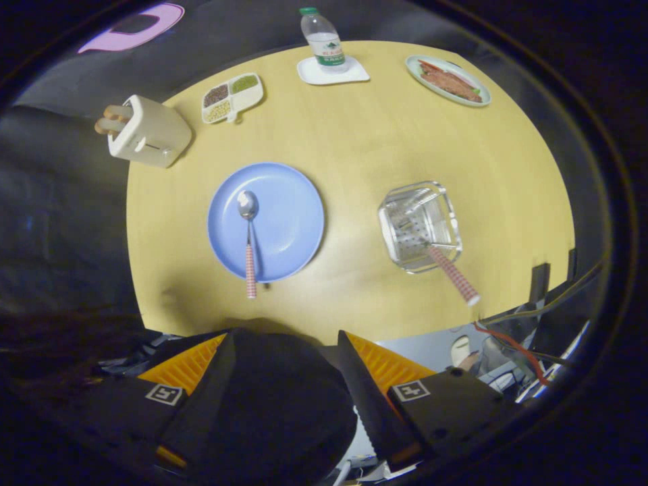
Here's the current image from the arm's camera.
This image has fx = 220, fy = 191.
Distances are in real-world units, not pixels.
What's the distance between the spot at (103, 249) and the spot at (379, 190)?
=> approx 40.6 inches
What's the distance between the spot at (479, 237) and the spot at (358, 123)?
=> approx 11.5 inches
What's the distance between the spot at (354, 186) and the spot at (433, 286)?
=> approx 8.4 inches
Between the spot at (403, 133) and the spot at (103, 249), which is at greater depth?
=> The spot at (103, 249) is deeper.
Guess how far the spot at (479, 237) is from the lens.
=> The depth is 11.5 inches.
